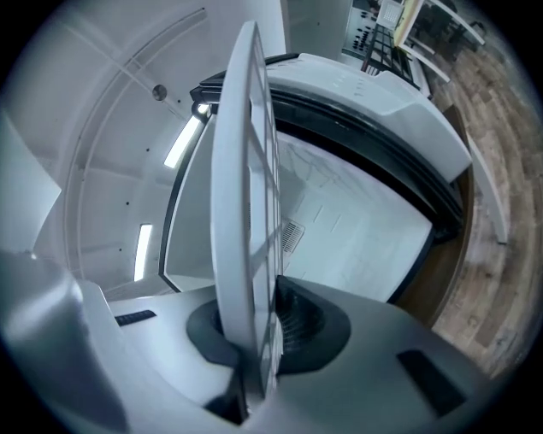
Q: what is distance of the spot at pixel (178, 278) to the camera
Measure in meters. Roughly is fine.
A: 0.26 meters
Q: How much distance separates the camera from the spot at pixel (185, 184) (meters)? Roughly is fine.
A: 0.21 meters
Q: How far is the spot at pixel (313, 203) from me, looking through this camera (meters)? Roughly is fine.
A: 0.36 meters
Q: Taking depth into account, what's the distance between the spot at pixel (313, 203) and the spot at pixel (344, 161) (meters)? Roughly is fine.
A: 0.21 meters
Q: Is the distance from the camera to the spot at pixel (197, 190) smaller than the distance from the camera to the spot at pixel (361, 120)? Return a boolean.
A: false
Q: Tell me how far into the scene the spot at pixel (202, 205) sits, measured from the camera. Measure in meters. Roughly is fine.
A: 0.27 meters
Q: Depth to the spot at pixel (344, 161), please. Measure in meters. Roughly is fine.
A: 0.15 meters
